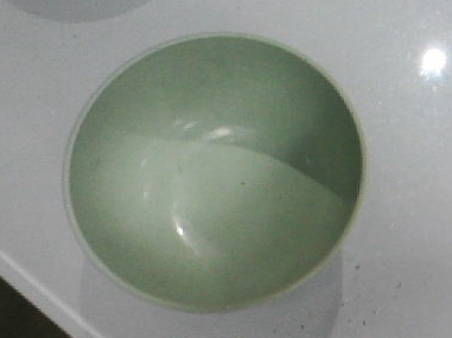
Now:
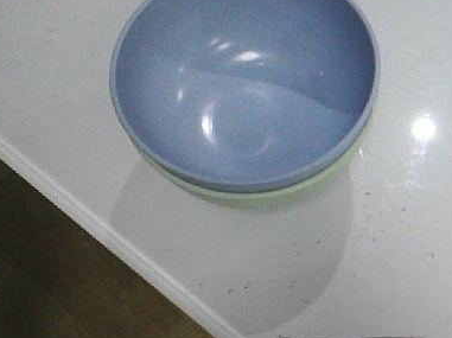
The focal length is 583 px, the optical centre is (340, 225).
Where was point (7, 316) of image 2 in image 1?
[5, 295]
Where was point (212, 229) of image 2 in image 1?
[187, 314]
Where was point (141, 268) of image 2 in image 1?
out of view
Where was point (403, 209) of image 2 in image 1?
[398, 286]
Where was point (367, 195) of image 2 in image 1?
[357, 269]
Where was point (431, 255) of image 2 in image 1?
out of view
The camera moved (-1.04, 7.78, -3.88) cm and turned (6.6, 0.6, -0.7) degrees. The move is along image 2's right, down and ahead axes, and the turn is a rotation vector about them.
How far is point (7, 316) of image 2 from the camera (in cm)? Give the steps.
In image 1: (5, 295)
Lens distortion: small
Corrected for the turn = (5, 295) rotated by (-6.6, -0.6, 0.7) degrees = (-11, 361)
Disparity in y = 361 − 316 = 45 px
Pixels from centre = 361 − 225 = 136 px
Depth = (focal length × move down − pixels from centre × move ahead) / disparity = (583 × 7.78 − 136 × (-3.88)) / 45 = (4535.74 − (-527.68)) / 45 = 5063.42 / 45 = 112.5 cm
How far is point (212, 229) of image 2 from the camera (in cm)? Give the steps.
In image 1: (187, 314)
Lens distortion: small
Corrected for the turn = (187, 314) rotated by (-6.6, -0.6, 0.7) degrees = (175, 383)
Disparity in y = 383 − 229 = 154 px
Pixels from centre = 383 − 225 = 158 px
Depth = (focal length × move down − pixels from centre × move ahead) / disparity = (583 × 7.78 − 158 × (-3.88)) / 154 = (4535.74 − (-613.04)) / 154 = 5148.78 / 154 = 33.4 cm
